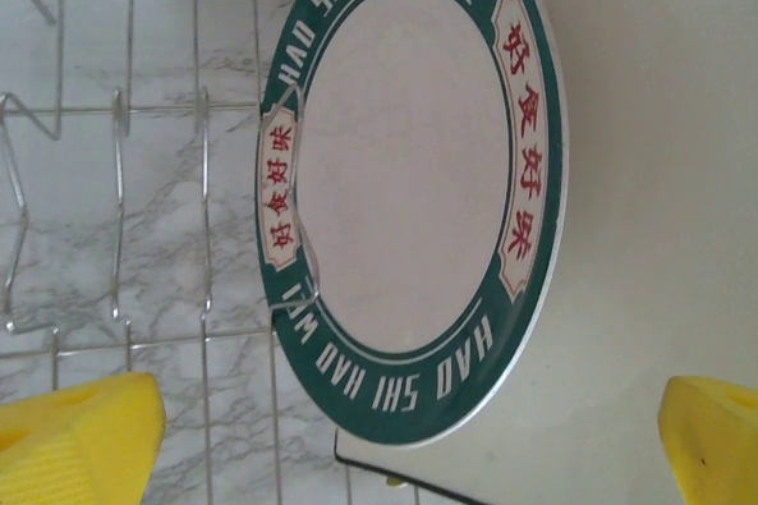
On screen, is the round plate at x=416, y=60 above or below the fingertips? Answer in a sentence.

The round plate at x=416, y=60 appears above the fingertips in the 2D image.

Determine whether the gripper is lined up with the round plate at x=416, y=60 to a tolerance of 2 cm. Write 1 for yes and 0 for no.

0

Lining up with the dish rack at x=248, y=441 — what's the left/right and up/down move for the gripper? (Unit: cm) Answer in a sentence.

In the wrist camera view, aligning the jaws with the dish rack at x=248, y=441 takes a move of 8.0 cm left and 13.5 cm down.

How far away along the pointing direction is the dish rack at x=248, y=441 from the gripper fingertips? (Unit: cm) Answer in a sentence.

Moving straight along its axis, the tool tip reaches the level of the dish rack at x=248, y=441 after 10.4 cm.

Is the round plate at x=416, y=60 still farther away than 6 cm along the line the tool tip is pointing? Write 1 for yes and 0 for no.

1

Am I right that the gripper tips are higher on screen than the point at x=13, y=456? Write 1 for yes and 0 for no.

1.

